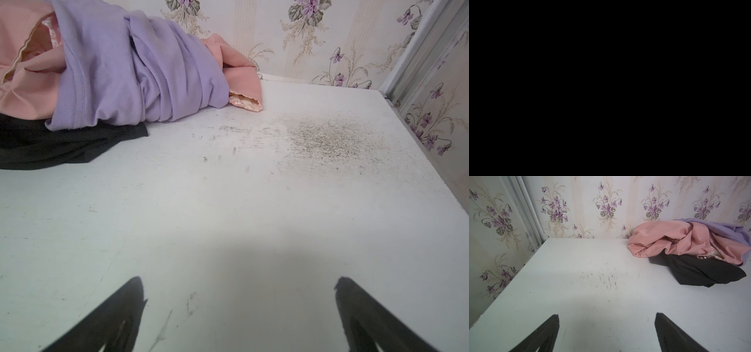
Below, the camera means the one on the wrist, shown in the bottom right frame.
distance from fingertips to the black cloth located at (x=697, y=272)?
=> 315 mm
